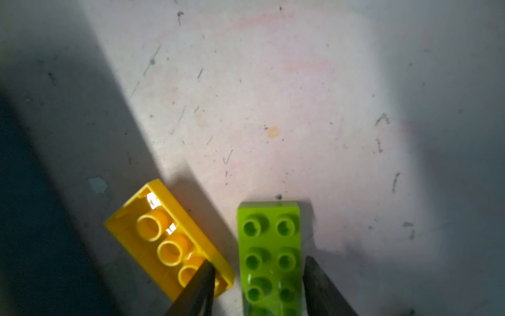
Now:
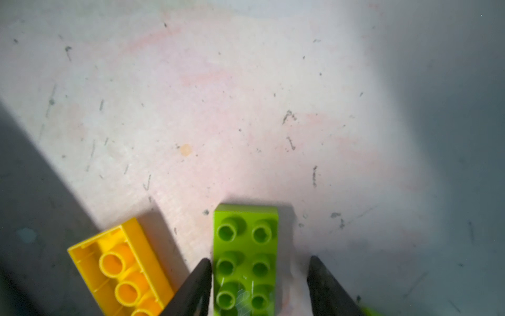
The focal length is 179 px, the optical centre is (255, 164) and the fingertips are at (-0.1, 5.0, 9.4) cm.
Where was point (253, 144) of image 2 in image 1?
[341, 139]
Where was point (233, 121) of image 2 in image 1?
[326, 113]
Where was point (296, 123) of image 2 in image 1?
[388, 127]
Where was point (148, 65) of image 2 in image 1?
[254, 44]
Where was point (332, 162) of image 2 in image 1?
[416, 172]
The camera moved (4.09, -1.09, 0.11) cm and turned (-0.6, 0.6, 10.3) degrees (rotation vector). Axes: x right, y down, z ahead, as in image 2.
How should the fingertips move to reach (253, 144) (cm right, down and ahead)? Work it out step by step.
In image 1: (341, 139)
Lens distortion: small
With the camera's turn undone = (341, 139) rotated by (0.6, -0.6, -10.3) degrees = (333, 122)
Parallax in x = 333 − 253 = 80 px
Pixels from centre = 333 − 255 = 78 px
Depth = (focal length × move right − pixels from centre × move ahead) / parallax = (179 × 4.09 − 78 × 0.11) / 80 = (732.11 − 8.58) / 80 = 723.53 / 80 = 9.0 cm
Right of the camera = (x − centre x) × depth / focal length = (253 − 255) × 9.0 / 179 = -0.1 cm
Down from the camera = (y − centre y) × depth / focal length = (144 − 164) × 9.0 / 179 = -1.0 cm
Offset = (right, down, depth) − fingertips = (-0.1, -1.0, 9.0) − (-0.1, 5.0, 9.4) = (0.0, -6.0, -0.4) cm
Between the fingers? no
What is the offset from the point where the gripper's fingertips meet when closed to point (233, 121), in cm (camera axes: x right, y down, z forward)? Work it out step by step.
In image 1: (326, 113)
Lens distortion: small
With the camera's turn undone = (326, 113) rotated by (0.6, -0.6, -10.3) degrees = (314, 99)
Parallax in x = 314 − 233 = 81 px
Pixels from centre = 314 − 255 = 59 px
Depth = (focal length × move right − pixels from centre × move ahead) / parallax = (179 × 4.09 − 59 × 0.11) / 81 = (732.11 − 6.49) / 81 = 725.62 / 81 = 9.0 cm
Right of the camera ≈ -1.1 cm
Down from the camera ≈ -2.0 cm
Offset = (right, down, depth) − fingertips = (-1.1, -2.0, 9.0) − (-0.1, 5.0, 9.4) = (-1.0, -7.0, -0.4) cm
Between the fingers? no
